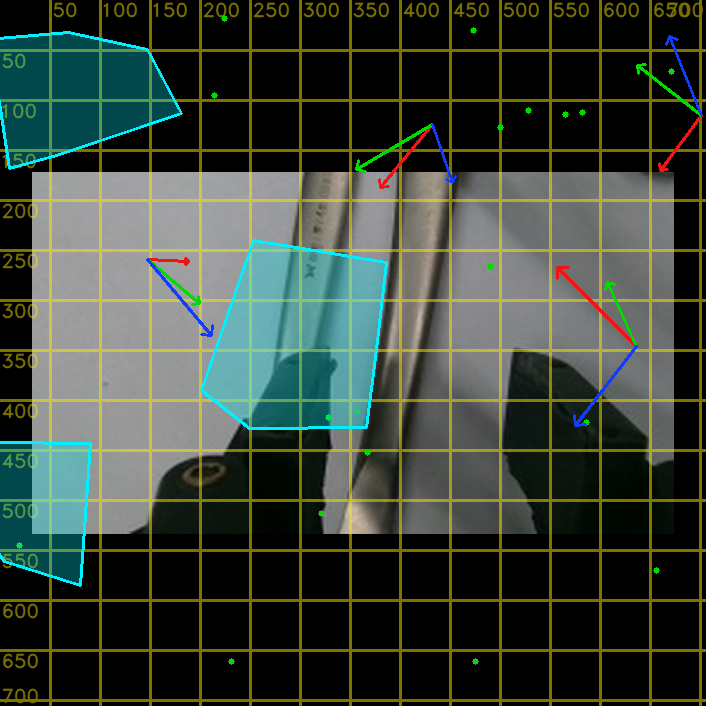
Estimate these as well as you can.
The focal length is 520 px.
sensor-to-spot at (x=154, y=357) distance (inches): 5.2
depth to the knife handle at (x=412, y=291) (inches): 4.8
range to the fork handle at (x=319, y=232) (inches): 5.0
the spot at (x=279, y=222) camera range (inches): 5.1
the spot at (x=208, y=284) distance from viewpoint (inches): 5.2
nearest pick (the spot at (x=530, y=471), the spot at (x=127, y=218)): spot at (x=530, y=471)
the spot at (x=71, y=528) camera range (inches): 5.2
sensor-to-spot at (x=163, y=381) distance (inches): 5.2
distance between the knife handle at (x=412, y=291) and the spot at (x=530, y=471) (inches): 2.1
